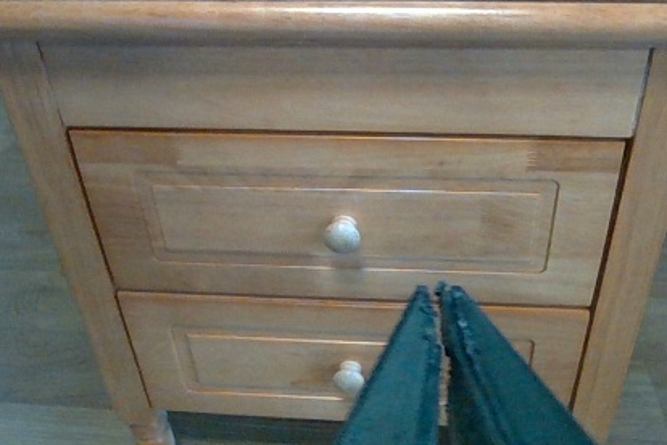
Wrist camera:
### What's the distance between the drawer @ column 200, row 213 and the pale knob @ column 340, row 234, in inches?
approximately 4.1 inches

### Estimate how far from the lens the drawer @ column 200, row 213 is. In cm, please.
approximately 45.7 centimeters

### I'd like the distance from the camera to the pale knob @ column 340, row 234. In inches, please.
approximately 17.3 inches

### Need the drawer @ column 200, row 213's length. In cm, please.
approximately 36.4 centimeters

